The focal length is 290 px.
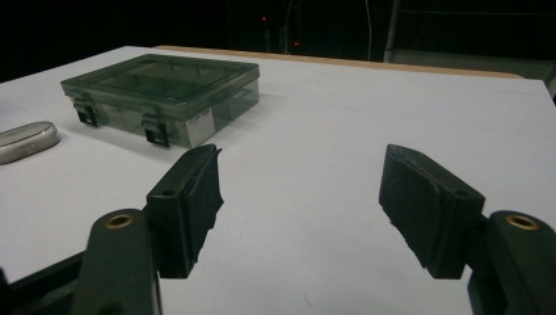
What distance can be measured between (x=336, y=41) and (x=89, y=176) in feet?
5.412

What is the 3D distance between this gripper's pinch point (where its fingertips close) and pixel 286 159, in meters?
0.142

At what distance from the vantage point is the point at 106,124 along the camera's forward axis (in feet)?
1.071

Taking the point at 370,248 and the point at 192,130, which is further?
the point at 192,130

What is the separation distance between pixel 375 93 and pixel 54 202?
1.153 feet

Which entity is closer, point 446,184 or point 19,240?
point 446,184

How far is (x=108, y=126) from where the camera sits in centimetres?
32.9

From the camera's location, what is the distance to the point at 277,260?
16.9cm

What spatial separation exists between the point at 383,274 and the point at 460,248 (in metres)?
0.095

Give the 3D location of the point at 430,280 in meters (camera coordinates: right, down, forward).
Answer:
(0.082, 0.066, 0.152)

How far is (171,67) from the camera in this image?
0.389 m

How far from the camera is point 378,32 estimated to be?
1499mm

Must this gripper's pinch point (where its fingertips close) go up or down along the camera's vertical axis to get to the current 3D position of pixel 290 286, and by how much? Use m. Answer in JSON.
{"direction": "down", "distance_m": 0.064}

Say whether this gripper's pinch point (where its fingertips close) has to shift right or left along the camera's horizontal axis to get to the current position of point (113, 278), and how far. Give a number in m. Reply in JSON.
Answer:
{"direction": "left", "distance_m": 0.038}

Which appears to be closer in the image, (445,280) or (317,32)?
(445,280)

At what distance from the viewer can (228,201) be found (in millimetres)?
213

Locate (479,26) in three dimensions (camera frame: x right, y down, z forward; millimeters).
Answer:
(956, -618, 1340)

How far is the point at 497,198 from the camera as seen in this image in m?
0.198

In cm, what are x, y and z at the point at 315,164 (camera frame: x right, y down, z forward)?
(3.3, 0.6, 24.5)

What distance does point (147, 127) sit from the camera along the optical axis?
272 mm

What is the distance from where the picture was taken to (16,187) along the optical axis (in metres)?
0.244

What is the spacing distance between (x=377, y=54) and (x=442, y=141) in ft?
4.781

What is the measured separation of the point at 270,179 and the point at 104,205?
0.427ft

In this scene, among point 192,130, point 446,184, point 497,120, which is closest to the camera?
point 446,184

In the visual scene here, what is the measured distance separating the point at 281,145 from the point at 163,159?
111 millimetres

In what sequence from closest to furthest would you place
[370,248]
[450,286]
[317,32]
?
[450,286] < [370,248] < [317,32]

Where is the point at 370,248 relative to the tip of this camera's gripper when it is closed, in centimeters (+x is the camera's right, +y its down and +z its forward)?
(4.7, 4.9, 5.9)
